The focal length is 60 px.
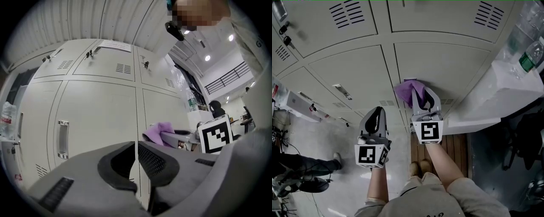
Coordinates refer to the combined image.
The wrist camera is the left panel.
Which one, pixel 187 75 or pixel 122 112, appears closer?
pixel 122 112

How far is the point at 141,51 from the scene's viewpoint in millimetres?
404

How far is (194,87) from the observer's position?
2.58 m

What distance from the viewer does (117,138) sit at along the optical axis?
169mm

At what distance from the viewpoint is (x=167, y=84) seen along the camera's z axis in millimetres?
347

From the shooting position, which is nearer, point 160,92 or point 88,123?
point 88,123

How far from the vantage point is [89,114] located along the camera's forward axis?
0.16 m

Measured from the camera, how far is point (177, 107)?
0.31m

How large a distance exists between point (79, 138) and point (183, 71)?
16.698 feet

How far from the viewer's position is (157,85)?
30.7 cm

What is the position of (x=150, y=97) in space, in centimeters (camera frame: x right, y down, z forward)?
(5.9, -4.6, 26.1)

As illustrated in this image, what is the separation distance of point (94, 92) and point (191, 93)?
67.3 cm

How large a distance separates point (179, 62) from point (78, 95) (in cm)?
479.3

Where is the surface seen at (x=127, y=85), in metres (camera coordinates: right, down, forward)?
(-0.034, -0.092, 0.241)

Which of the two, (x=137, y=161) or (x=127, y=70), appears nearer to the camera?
(x=137, y=161)

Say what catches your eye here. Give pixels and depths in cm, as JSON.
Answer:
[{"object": "cloth", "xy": [158, 131], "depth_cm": 19.7}]

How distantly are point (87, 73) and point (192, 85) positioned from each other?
395.9 cm

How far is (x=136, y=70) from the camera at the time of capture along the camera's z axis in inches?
11.42
